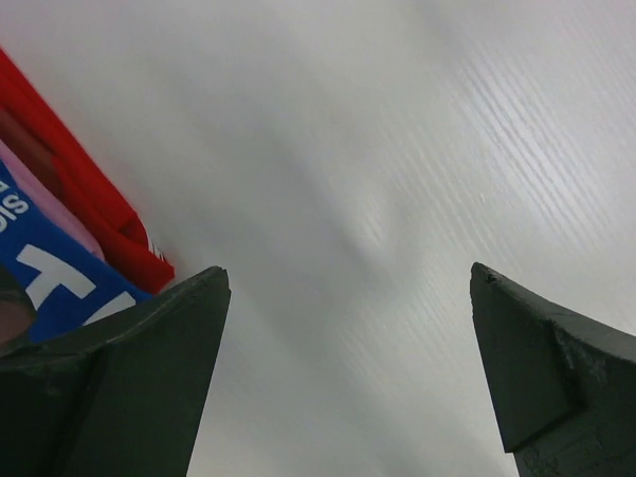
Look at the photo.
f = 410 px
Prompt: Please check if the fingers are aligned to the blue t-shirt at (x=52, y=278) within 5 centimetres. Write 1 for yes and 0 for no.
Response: 0

